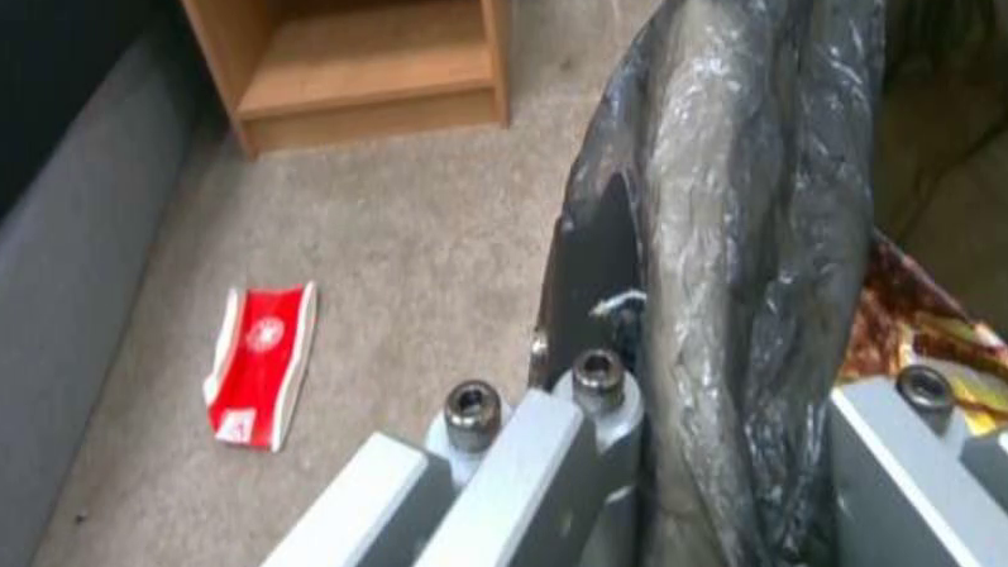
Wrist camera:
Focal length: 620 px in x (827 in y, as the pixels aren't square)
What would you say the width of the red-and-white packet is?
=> 0.105 metres
